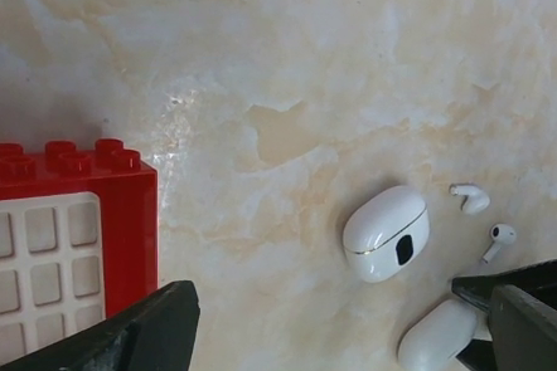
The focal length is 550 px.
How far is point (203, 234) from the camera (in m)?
0.239
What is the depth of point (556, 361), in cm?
10.1
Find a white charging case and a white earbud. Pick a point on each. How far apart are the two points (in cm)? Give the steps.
White charging case: pixel (387, 228), depth ≈ 28.1 cm
White earbud: pixel (476, 199), depth ≈ 35.1 cm
Gap in the image plane ≈ 6.6 cm
Depth gap = 35.1 - 28.1 = 7.0 cm
Total distance = √(gap in the image plane² + depth gap²) = √(6.6² + 7.0²) = 9.6 cm
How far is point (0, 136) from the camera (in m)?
0.177
